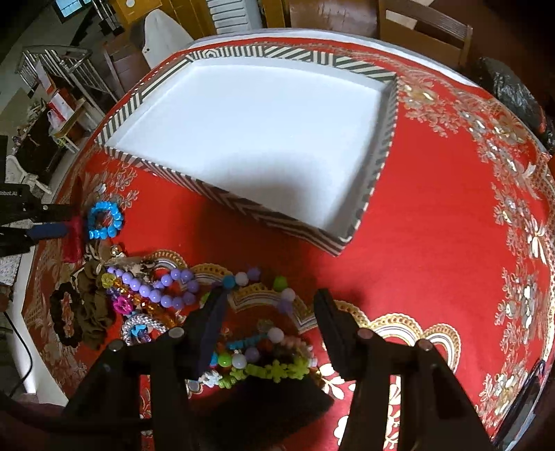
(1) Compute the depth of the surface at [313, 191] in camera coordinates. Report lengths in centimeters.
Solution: 15.7cm.
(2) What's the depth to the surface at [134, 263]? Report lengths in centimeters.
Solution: 14.5cm.
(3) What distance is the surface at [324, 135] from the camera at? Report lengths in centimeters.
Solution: 17.4cm.
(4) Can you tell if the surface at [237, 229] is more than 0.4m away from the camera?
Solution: No.
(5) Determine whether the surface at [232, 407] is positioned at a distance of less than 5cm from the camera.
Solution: No.
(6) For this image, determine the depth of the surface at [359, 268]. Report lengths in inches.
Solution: 5.3in.
